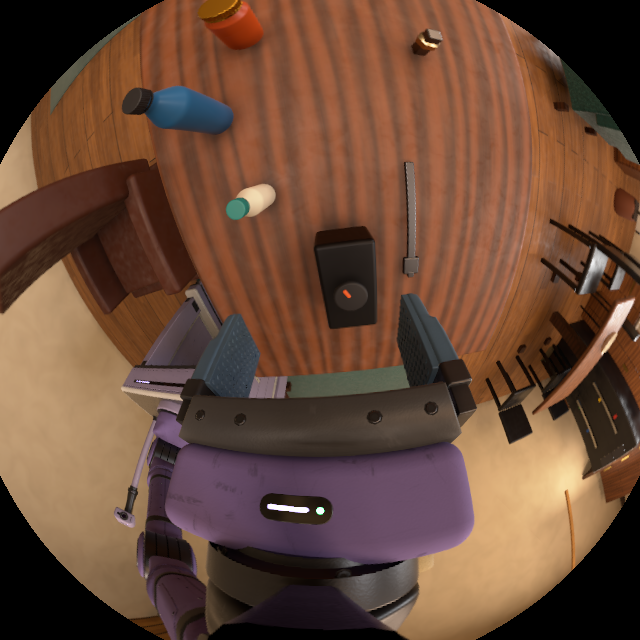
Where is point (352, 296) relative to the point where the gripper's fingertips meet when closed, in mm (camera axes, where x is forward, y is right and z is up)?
(219, 52, 44)

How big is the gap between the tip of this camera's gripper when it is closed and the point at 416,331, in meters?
0.058

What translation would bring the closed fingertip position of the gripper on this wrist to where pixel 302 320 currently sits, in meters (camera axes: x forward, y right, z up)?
(0.402, -0.045, 0.004)

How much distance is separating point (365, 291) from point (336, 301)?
0.169ft

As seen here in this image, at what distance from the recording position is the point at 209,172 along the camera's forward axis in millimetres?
303

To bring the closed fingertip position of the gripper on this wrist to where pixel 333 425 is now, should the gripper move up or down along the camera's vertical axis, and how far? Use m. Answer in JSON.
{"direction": "down", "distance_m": 0.026}

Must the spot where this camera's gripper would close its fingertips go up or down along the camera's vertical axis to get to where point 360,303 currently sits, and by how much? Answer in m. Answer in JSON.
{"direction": "up", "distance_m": 0.033}

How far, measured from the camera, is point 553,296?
50.42 inches

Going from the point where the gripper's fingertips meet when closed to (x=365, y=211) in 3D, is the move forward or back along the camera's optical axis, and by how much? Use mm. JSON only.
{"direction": "forward", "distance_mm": 227}

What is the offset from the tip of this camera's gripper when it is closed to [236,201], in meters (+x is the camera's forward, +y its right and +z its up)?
(0.094, -0.106, 0.153)

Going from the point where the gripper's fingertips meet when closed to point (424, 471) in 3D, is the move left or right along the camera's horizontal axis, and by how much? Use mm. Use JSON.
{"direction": "right", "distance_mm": 25}

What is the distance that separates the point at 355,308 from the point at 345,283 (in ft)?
0.171

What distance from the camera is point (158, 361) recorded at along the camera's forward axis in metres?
0.862

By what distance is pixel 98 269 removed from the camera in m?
0.654

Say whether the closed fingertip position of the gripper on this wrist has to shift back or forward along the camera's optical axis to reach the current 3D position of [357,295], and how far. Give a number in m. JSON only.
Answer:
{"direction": "forward", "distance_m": 0.217}

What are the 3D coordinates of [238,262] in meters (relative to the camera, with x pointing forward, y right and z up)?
(0.432, -0.177, 0.125)

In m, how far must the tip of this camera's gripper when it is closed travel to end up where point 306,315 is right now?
0.393

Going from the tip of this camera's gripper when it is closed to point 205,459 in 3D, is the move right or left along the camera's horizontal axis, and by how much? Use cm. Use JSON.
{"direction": "left", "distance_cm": 3.7}

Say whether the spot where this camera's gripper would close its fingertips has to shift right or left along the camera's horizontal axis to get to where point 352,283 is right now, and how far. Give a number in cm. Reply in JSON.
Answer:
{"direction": "right", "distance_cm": 5.0}

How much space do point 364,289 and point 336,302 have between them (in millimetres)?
52
